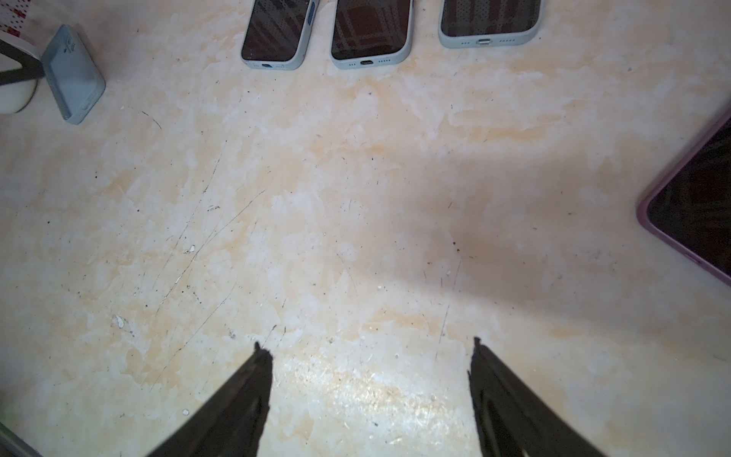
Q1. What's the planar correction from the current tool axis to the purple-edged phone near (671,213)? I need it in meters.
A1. 0.178 meters right, 0.025 meters up

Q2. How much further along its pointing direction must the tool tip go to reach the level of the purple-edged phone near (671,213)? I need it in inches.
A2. 2.8 inches

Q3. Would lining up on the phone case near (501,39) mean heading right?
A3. yes

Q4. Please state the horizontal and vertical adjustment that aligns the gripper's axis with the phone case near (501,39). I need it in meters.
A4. 0.100 meters right, 0.117 meters up

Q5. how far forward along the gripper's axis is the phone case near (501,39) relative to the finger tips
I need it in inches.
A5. 6.5 inches

